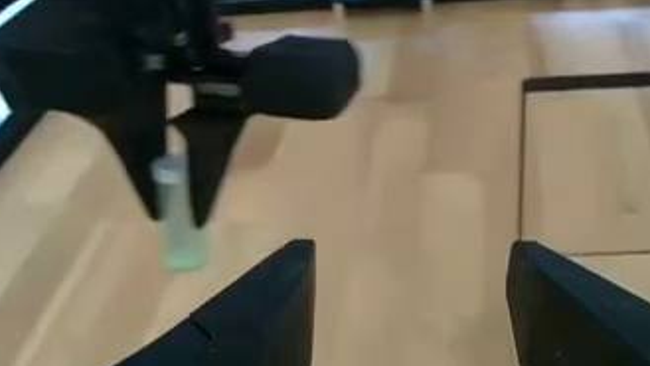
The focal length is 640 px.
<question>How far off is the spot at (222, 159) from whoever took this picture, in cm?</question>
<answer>33.1 centimeters, roughly.</answer>
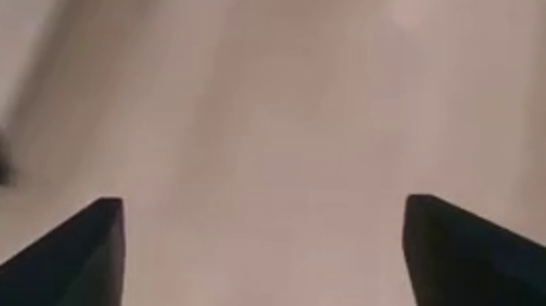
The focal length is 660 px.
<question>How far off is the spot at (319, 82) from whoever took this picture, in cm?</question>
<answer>38.9 centimeters, roughly.</answer>
